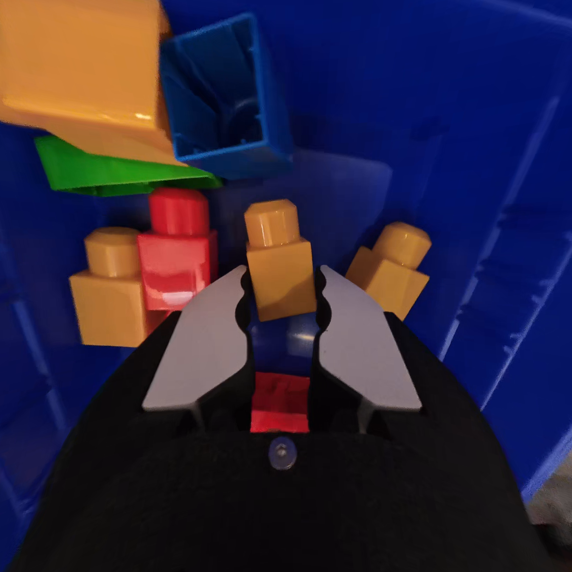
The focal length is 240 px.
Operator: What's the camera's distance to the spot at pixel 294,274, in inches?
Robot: 5 in
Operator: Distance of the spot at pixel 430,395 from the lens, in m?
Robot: 0.06 m
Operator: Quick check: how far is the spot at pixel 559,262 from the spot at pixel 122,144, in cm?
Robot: 15 cm
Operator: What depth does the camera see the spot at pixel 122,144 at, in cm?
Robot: 8 cm
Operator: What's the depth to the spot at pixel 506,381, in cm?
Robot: 10 cm
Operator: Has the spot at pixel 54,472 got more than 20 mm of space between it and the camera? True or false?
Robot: True
